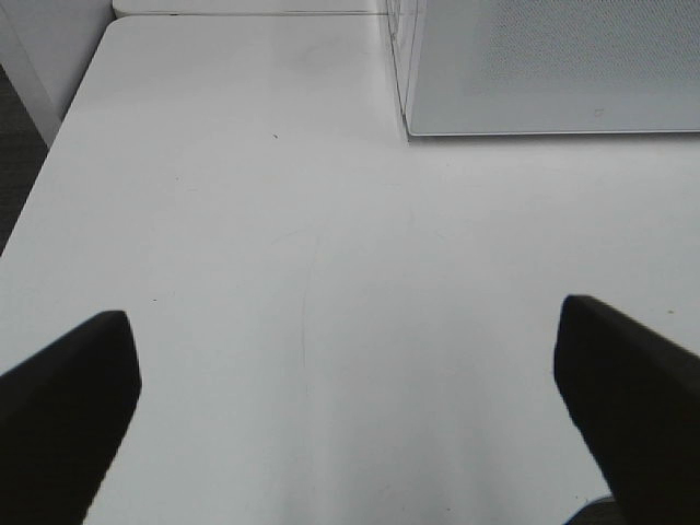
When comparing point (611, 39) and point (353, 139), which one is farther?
point (353, 139)

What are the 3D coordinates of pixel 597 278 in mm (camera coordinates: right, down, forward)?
(202, 32, 441)

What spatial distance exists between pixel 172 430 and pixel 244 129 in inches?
12.01

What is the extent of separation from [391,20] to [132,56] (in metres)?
0.303

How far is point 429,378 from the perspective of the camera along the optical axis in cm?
38.3

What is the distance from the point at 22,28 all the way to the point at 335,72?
305 mm

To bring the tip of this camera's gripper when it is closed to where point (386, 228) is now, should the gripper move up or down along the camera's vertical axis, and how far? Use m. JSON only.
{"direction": "up", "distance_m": 0.041}

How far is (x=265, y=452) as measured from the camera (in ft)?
1.148

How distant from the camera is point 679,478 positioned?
83 millimetres

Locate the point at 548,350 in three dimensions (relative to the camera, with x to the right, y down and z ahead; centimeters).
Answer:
(14.7, 8.3, 39.9)

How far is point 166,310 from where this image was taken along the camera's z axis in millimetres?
415

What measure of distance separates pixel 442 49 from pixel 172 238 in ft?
0.912

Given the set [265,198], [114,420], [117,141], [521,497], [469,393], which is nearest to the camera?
[114,420]

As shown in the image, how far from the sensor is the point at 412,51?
1.581 feet

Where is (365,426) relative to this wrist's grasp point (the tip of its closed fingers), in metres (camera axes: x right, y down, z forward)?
(0.012, 0.094, 0.241)

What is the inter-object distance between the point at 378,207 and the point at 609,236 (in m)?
0.200

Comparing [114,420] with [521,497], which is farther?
[521,497]

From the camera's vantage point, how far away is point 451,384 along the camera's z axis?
14.99 inches

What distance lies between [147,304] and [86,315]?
44 millimetres

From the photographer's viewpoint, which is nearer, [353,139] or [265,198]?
[265,198]

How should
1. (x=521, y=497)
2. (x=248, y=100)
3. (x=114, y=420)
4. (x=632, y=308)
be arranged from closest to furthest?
(x=114, y=420) → (x=521, y=497) → (x=632, y=308) → (x=248, y=100)

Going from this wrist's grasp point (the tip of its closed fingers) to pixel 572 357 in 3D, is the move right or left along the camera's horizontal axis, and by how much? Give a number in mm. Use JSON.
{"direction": "right", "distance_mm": 48}

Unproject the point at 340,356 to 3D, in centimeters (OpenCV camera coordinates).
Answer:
(-0.5, 8.6, 39.3)

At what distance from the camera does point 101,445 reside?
0.106 meters

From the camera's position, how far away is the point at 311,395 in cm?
37.4

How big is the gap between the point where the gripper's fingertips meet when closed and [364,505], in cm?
24.8

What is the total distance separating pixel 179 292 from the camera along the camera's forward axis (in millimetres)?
425
